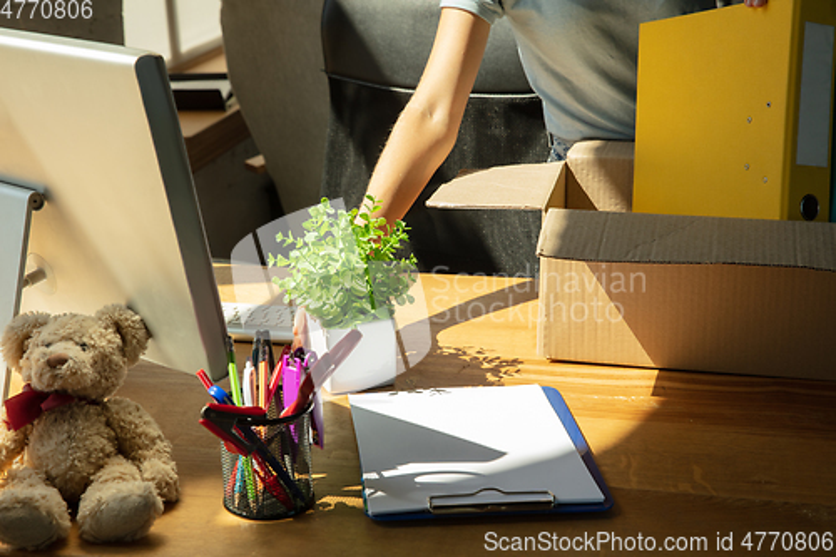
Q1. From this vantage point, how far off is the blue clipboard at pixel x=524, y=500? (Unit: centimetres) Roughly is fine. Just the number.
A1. 93

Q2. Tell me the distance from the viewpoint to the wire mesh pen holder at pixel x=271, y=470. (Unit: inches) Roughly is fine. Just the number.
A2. 36

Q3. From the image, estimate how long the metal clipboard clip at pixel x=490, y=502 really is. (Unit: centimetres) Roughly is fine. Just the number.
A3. 11

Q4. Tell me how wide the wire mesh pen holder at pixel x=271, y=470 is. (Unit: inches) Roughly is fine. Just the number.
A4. 4

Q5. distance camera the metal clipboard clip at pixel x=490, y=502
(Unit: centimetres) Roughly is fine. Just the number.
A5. 93

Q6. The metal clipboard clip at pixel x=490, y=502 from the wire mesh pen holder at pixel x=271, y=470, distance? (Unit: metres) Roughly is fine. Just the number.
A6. 0.20

